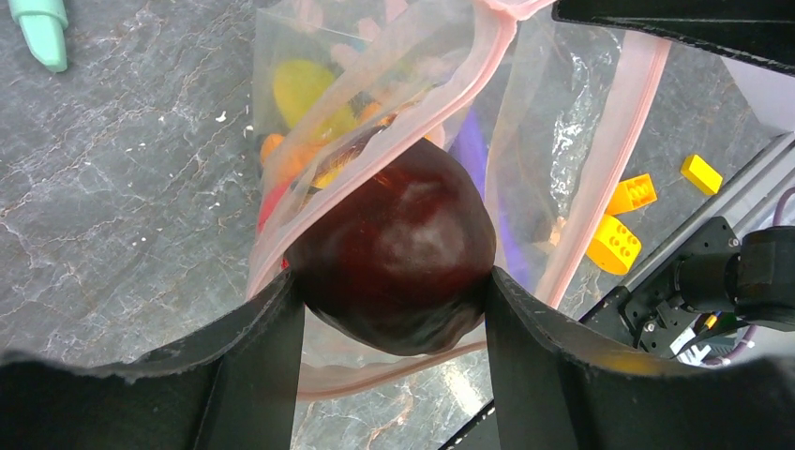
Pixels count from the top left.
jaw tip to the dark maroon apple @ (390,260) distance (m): 0.04
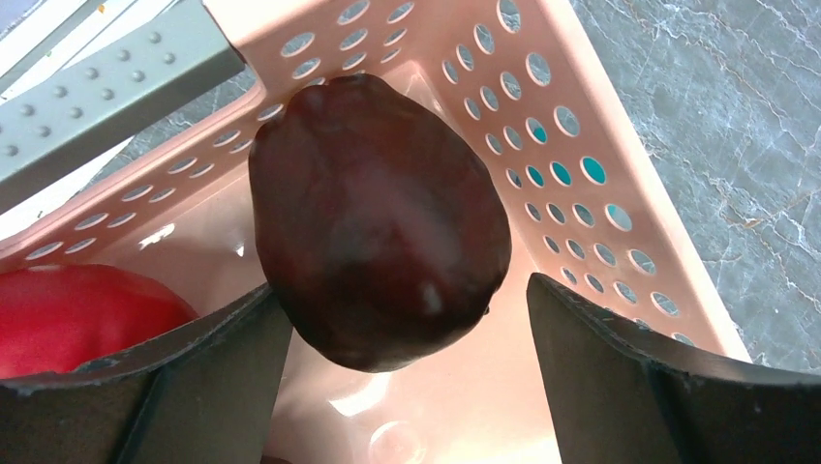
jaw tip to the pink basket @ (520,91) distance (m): 0.07
